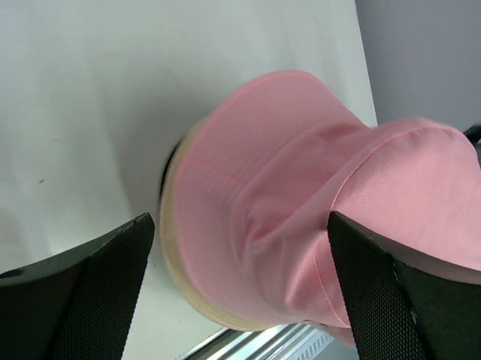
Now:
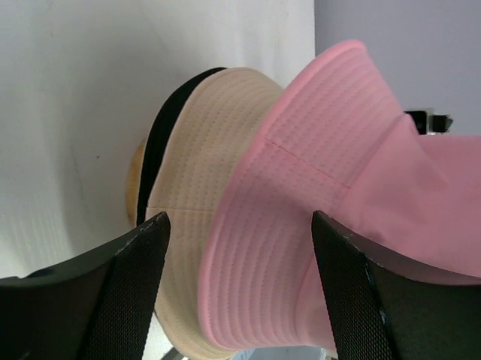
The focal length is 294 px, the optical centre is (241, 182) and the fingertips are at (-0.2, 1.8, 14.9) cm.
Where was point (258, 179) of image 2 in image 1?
[186, 185]
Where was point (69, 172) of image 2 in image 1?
[121, 189]
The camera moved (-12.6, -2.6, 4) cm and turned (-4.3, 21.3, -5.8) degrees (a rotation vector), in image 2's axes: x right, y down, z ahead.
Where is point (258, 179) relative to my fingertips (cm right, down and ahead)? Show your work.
In image 1: (186, 185)
Lens distortion: small
Corrected for the turn = (186, 185) rotated by (4.3, -21.3, 5.8) degrees = (59, 149)
Parallax in x = 59 − 258 = -199 px
Pixels from centre = 59 − 241 = -182 px
Depth = (focal length × move right − pixels from centre × move ahead) ÷ parallax = (294 × (-12.6) − (-182) × 4) ÷ (-199) = (-3704.4 − (-728)) ÷ (-199) = -2976.4 ÷ (-199) = 15.0 cm
Right of the camera = (x − centre x) × depth ÷ focal length = (258 − 241) × 15.0 ÷ 294 = 0.9 cm
Down from the camera = (y − centre y) × depth ÷ focal length = (179 − 182) × 15.0 ÷ 294 = -0.2 cm
Offset = (right, down, depth) − fingertips = (0.9, -0.2, 15.0) − (-0.2, 1.8, 14.9) = (1.1, -2.0, 0.1) cm
If I closed now, would that point be between the fingertips? maybe
